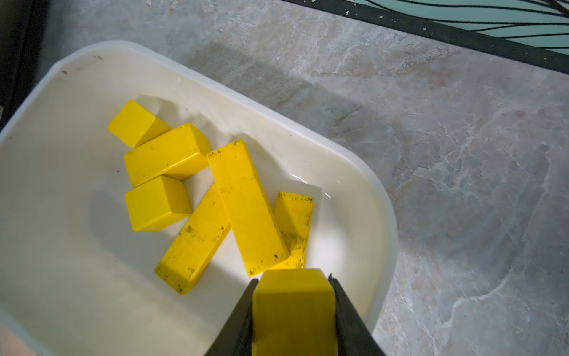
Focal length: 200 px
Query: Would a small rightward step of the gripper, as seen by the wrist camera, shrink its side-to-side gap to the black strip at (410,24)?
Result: yes
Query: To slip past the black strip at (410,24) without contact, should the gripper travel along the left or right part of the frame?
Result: left
